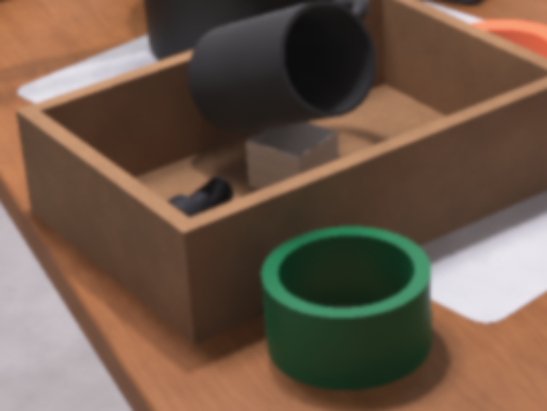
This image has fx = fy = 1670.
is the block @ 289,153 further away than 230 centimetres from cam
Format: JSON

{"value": false}

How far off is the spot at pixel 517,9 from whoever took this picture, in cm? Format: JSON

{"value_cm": 133.9}

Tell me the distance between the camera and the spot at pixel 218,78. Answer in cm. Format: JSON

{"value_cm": 107.0}

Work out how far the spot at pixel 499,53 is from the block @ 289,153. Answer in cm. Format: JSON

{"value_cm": 15.8}

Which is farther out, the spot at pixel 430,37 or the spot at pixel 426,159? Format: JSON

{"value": "spot at pixel 430,37"}

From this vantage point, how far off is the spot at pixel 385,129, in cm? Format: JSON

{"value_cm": 116.4}

